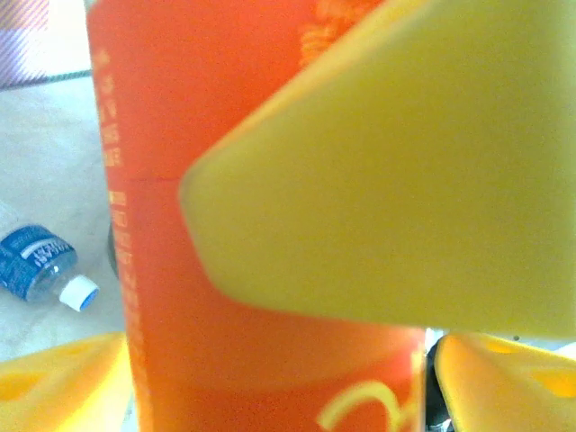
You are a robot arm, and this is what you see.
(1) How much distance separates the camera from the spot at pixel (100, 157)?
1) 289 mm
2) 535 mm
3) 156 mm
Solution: 2) 535 mm
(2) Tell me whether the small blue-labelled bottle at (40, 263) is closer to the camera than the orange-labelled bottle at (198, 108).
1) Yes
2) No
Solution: 2) No
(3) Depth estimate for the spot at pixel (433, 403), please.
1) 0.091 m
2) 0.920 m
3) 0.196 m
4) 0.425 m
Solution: 4) 0.425 m
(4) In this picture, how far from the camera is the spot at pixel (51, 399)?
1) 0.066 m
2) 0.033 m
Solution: 1) 0.066 m
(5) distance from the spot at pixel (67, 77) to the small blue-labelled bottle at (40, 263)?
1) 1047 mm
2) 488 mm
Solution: 2) 488 mm
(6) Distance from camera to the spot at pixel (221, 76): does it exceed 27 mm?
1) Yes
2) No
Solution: 1) Yes
